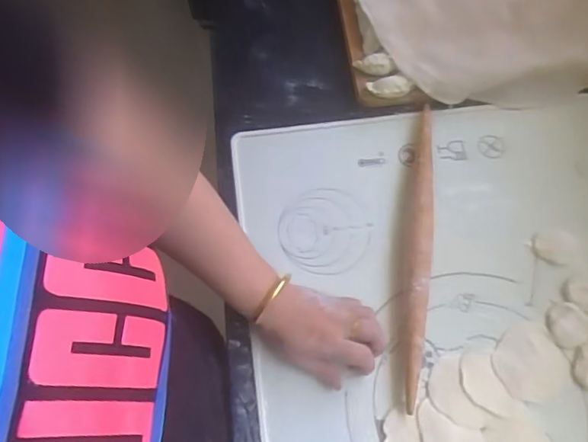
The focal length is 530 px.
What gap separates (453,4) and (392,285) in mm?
373

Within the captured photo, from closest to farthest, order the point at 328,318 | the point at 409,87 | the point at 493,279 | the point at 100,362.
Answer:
the point at 100,362 < the point at 328,318 < the point at 493,279 < the point at 409,87

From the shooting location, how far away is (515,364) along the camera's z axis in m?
0.534

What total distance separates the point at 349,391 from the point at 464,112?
360 mm

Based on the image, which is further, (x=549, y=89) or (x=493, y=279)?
(x=549, y=89)

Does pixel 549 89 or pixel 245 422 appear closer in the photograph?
pixel 245 422

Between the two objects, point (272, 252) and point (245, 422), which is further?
point (272, 252)

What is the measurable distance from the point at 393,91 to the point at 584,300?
0.307m

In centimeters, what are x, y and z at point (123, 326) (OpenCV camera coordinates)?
(-8.2, 5.1, 25.9)

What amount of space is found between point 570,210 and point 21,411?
57.0cm

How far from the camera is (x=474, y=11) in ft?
2.198

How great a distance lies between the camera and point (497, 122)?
0.645 meters

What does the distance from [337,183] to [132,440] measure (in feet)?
1.345

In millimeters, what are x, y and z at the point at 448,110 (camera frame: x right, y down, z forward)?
(188, -135, 651)

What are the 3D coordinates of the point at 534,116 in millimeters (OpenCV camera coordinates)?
(290, -126, 646)

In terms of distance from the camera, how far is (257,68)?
2.284ft

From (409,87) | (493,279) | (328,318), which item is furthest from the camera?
(409,87)

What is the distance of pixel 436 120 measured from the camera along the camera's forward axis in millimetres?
647

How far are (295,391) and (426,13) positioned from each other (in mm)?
485

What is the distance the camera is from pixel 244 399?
523 mm

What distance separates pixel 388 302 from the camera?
0.558 meters

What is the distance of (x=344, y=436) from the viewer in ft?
1.674

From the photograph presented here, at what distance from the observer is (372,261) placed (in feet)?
1.872
